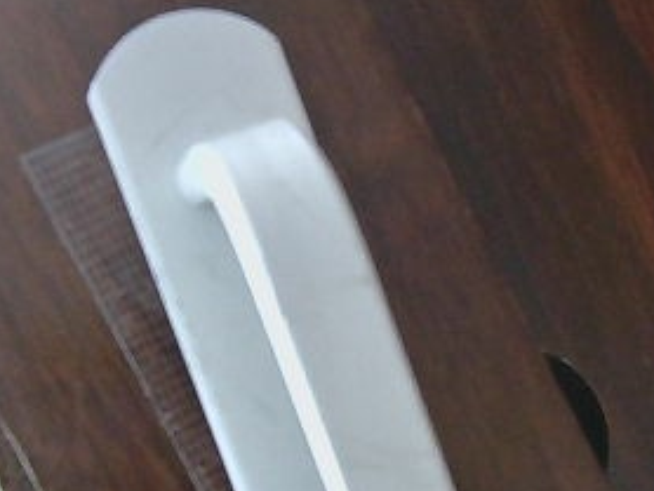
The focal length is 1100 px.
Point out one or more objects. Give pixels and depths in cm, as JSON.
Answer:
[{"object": "handle", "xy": [309, 360], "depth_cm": 12.9}]

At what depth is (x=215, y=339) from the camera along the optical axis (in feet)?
0.487

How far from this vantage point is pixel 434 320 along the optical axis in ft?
0.570

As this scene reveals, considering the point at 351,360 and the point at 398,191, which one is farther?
the point at 398,191

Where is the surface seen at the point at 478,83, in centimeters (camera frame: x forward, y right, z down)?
(23.0, 3.2, -3.4)

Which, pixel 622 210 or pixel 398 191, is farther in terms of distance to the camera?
pixel 622 210

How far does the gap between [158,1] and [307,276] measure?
5.9 centimetres

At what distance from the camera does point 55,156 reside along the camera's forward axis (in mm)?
162

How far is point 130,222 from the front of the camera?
6.39 inches

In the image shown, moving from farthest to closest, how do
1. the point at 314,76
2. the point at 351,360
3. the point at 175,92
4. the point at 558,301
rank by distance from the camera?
the point at 558,301
the point at 314,76
the point at 175,92
the point at 351,360

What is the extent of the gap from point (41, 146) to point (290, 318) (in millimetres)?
54

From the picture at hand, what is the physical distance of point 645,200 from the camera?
0.234 m

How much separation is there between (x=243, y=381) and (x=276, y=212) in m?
0.029

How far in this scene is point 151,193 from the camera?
0.490 feet

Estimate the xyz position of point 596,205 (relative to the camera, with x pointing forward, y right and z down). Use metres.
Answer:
(0.232, 0.057, -0.008)

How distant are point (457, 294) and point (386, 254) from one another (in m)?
0.013

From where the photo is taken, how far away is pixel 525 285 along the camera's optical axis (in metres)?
0.229

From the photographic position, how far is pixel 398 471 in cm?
13.2
